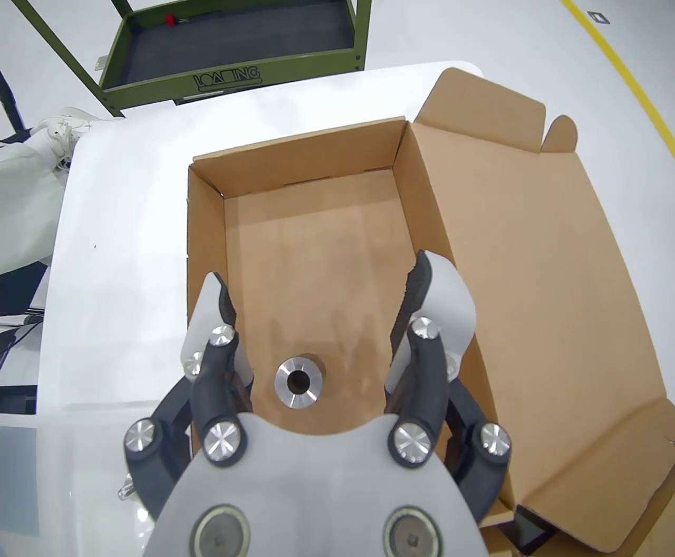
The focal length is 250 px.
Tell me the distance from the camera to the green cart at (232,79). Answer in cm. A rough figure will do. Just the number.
57
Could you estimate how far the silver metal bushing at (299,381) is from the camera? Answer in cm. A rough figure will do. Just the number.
20
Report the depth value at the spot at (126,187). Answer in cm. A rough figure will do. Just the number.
32
